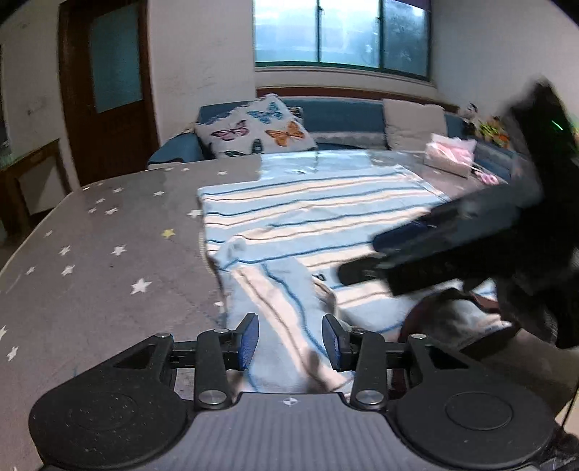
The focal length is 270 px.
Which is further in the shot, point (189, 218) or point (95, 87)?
point (95, 87)

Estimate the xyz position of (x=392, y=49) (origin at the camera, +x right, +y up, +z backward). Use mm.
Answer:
(1101, 2256, -2167)

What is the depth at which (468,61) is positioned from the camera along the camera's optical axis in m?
1.71

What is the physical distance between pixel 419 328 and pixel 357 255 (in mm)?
122

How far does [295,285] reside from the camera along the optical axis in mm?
237

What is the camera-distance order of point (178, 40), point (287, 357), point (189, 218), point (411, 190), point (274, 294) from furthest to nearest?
point (178, 40) > point (411, 190) > point (189, 218) > point (274, 294) > point (287, 357)

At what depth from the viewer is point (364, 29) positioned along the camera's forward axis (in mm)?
2033

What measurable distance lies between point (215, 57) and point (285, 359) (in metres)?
2.10

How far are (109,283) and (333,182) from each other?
392mm

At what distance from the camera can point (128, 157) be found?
6.272 ft

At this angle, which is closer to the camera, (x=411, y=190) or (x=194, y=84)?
(x=411, y=190)

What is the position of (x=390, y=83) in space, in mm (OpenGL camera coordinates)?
(1028, 1782, -2268)

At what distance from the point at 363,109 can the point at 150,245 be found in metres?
1.96

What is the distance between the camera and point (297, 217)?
0.37 meters

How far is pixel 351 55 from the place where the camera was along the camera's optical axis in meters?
2.22

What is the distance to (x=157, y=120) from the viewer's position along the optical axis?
1689 mm

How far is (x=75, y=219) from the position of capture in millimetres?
406

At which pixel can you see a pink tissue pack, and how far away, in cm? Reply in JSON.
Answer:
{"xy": [451, 154], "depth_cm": 54.0}
